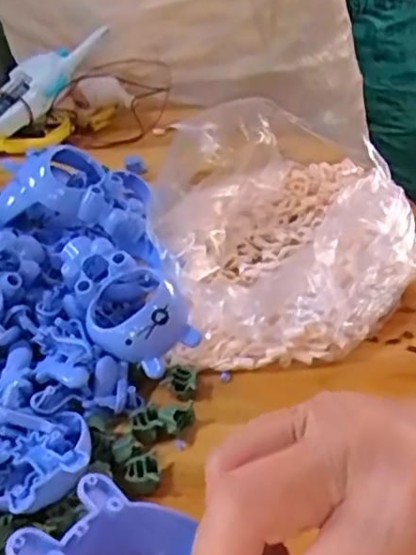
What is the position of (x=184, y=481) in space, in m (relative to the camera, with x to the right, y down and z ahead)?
(-0.012, 0.107, 0.332)

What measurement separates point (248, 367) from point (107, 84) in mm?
458

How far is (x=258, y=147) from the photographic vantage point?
0.493 m

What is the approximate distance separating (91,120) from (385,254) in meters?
0.481

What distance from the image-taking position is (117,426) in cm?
37.0

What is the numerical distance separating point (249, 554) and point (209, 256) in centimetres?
31.6

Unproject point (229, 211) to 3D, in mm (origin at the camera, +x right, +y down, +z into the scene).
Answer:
(17, -50, 504)

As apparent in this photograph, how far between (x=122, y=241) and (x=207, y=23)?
0.442m

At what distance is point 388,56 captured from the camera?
4.620 feet

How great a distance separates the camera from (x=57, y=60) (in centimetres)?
73.9

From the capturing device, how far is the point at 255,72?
2.700 feet

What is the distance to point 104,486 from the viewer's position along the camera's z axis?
7.81 inches

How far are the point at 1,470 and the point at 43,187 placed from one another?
0.673ft

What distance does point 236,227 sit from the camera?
50.9 centimetres

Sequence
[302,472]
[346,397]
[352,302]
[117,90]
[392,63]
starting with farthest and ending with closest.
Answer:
[392,63] → [117,90] → [352,302] → [346,397] → [302,472]

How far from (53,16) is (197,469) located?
0.668m

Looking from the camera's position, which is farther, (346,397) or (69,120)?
(69,120)

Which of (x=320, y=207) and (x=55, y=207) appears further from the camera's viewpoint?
(x=320, y=207)

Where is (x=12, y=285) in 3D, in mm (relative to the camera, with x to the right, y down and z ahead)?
(-119, 5, 409)

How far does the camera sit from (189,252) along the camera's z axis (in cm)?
42.6

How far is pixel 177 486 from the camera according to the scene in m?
0.329

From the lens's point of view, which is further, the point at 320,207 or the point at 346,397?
the point at 320,207

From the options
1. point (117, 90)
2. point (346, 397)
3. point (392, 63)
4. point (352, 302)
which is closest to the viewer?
point (346, 397)
